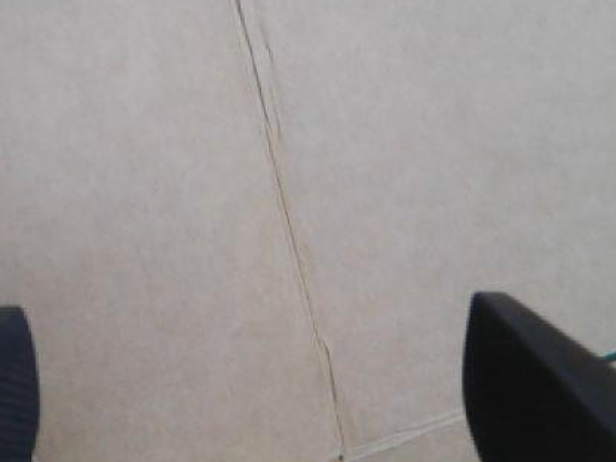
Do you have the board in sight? yes
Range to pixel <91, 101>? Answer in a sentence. Relative to the camera, pixel <91, 101> sits at a depth of 23.4 centimetres.
